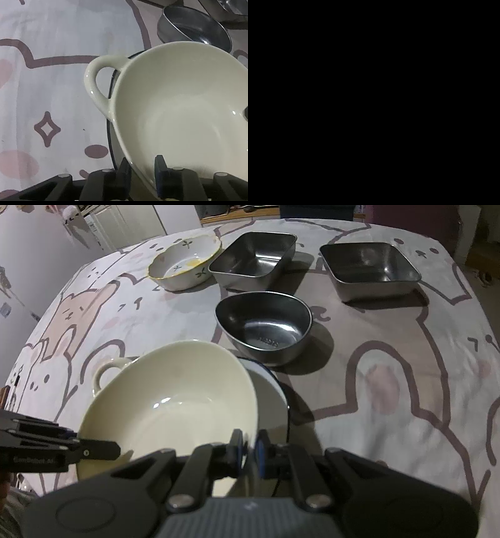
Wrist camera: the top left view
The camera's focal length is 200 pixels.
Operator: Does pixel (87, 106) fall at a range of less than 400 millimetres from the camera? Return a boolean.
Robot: true
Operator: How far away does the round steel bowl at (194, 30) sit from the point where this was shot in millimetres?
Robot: 303
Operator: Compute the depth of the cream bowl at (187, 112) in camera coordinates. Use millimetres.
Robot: 206
